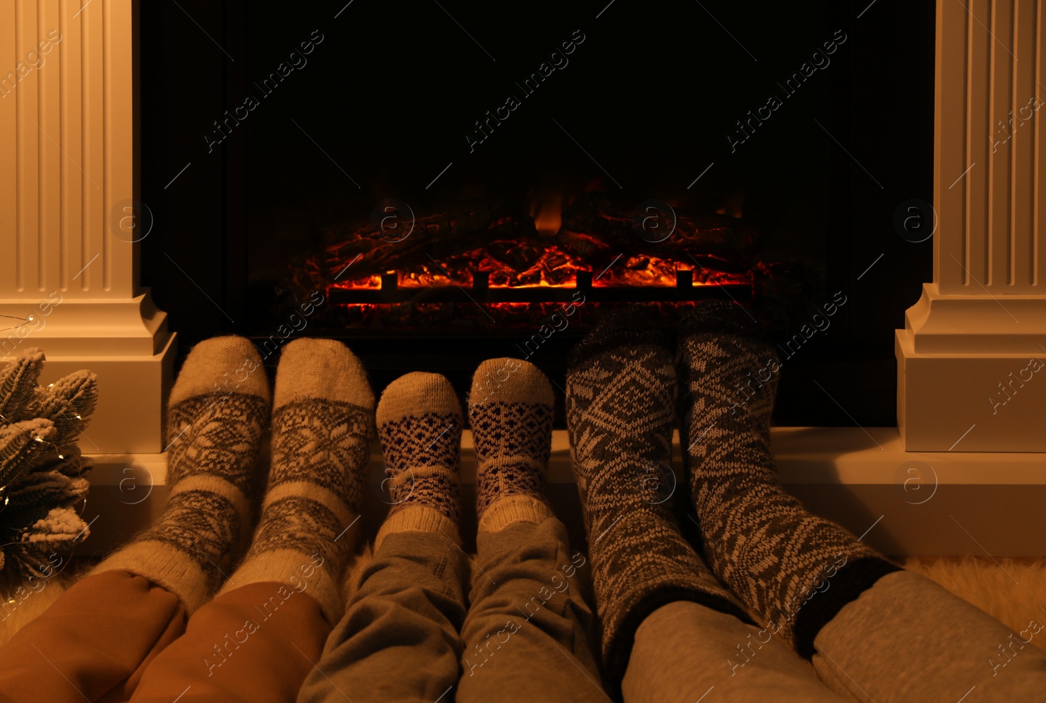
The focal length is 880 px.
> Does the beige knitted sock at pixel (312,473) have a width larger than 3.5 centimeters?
yes
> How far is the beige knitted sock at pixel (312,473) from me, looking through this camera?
That's 77.1 centimeters.
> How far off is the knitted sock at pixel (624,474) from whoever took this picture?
Depth: 74.5 centimeters.
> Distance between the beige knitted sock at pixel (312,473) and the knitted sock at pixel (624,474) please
~27.1 centimeters
